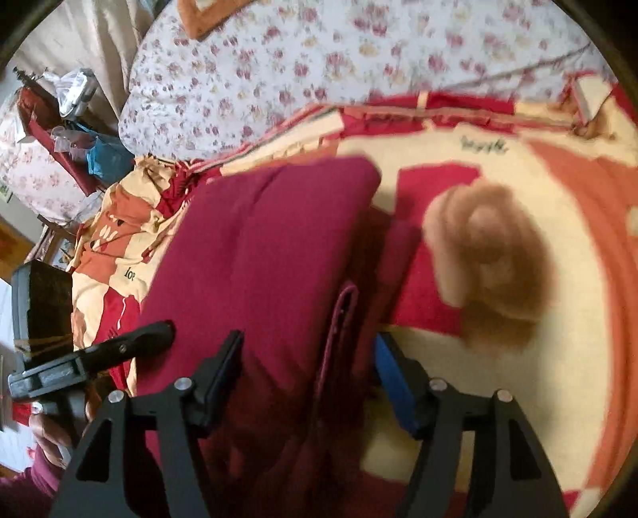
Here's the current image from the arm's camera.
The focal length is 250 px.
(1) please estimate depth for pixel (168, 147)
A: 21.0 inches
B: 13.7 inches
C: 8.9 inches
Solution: A
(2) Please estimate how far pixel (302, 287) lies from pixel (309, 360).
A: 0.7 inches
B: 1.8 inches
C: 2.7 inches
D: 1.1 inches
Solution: D
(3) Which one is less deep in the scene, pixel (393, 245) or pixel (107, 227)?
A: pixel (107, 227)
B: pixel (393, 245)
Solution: B
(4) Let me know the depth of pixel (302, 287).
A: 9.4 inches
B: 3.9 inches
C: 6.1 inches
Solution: B
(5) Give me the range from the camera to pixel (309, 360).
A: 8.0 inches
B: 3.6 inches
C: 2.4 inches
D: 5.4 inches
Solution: B
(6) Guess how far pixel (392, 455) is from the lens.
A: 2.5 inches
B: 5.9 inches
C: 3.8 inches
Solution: C
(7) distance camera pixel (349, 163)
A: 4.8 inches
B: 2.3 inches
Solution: A
